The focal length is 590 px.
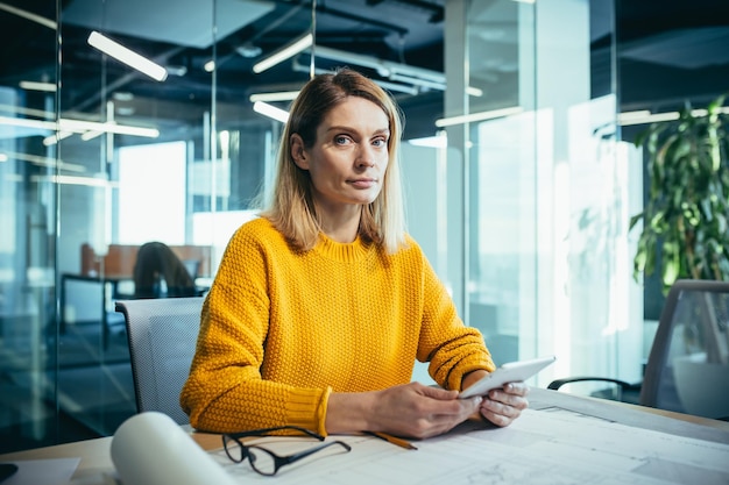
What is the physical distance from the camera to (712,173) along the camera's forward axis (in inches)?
148

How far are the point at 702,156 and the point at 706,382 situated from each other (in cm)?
256

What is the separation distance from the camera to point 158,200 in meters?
3.15

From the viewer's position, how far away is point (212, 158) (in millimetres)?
3268

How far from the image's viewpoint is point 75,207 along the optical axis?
10.0ft

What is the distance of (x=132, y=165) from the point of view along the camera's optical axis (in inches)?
124

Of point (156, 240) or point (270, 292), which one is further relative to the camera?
point (156, 240)

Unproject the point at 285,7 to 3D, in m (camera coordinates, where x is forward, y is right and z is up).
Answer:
(3.50, -0.46, 1.38)

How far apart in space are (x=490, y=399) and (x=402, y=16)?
532cm

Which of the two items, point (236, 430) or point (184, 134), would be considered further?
point (184, 134)

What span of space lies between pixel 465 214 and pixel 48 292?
272cm

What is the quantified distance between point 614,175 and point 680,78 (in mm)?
1540

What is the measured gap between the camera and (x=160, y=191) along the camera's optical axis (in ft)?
10.4

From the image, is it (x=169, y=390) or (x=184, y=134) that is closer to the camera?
(x=169, y=390)

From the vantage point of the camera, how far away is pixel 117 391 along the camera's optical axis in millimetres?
3375

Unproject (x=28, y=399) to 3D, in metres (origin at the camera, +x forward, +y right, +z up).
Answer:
(3.04, -1.71, -0.80)

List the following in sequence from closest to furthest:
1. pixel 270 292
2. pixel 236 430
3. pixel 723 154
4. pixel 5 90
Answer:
pixel 236 430 → pixel 270 292 → pixel 5 90 → pixel 723 154

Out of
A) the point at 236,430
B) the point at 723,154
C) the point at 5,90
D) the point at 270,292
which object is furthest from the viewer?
the point at 723,154

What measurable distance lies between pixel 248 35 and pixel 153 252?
1321 millimetres

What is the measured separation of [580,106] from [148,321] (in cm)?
376

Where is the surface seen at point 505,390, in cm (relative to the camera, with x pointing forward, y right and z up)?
(105, 25, -26)

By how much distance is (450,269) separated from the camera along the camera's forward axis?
14.5 ft

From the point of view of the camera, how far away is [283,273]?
130cm
